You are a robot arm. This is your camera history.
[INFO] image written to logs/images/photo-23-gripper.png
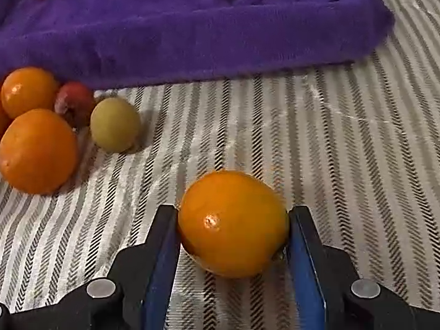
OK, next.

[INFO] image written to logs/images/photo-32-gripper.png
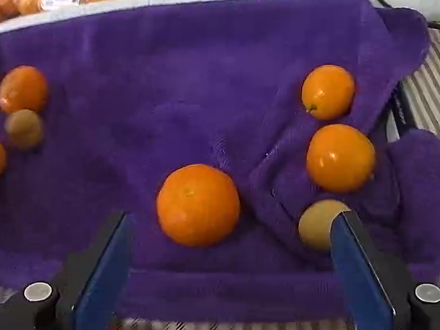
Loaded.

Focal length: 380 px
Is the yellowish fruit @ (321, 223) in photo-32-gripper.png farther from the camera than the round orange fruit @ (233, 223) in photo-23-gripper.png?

Yes.

